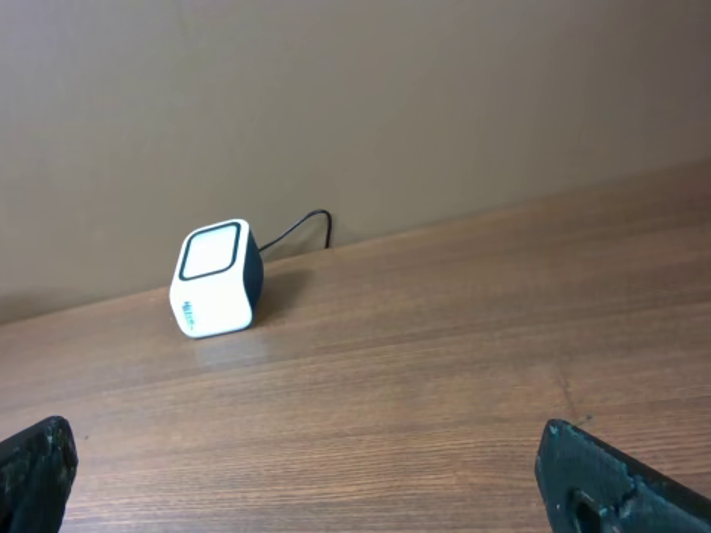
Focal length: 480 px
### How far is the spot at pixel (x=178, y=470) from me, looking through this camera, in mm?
approx. 357 mm

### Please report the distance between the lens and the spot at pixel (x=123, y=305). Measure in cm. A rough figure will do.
approx. 67 cm

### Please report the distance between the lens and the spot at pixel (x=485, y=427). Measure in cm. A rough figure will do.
approx. 32 cm

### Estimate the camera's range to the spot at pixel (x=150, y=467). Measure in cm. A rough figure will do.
approx. 37 cm

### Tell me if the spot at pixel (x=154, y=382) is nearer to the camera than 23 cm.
nope

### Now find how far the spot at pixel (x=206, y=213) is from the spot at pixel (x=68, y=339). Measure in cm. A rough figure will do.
approx. 26 cm

